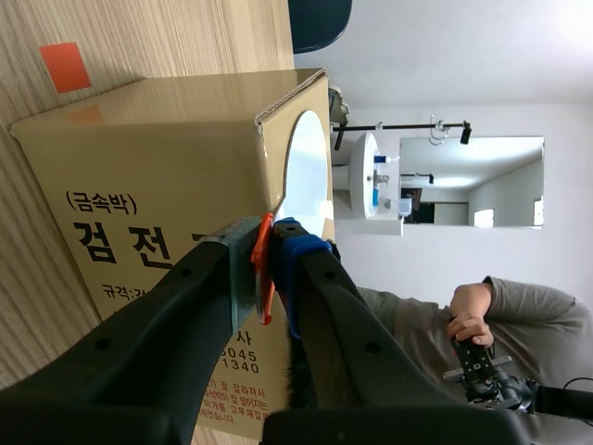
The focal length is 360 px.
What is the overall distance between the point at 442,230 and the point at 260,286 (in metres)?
2.43

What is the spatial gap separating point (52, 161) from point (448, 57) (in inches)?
77.55

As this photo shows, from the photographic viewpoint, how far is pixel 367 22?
1522 mm

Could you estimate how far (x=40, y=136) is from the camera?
0.436ft

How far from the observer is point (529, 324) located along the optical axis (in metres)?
0.80

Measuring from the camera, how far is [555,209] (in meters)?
2.16

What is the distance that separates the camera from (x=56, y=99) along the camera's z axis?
0.513 feet

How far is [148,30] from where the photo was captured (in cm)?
21.2

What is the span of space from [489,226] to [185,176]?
273.5 centimetres

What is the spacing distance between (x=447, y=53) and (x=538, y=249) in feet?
4.32

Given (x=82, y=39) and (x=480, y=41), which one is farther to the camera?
(x=480, y=41)

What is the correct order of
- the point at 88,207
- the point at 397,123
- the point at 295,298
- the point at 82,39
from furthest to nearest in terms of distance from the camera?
the point at 397,123 → the point at 82,39 → the point at 88,207 → the point at 295,298

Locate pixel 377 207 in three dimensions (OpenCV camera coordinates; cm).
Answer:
(52.3, -9.2, 252.6)

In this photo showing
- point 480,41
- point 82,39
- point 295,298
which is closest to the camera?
point 295,298

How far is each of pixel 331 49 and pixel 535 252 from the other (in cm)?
170.1

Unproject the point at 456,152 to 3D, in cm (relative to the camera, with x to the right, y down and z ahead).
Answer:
(107.6, -47.4, 252.1)

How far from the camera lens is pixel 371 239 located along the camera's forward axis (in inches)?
97.08

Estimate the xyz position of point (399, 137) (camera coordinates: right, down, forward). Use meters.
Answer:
(0.680, -0.577, 2.526)

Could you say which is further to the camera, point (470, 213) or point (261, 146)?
point (470, 213)

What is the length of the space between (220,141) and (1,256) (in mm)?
101

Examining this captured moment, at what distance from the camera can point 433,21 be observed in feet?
4.89

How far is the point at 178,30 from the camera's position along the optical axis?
0.786ft

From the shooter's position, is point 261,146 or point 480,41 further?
point 480,41
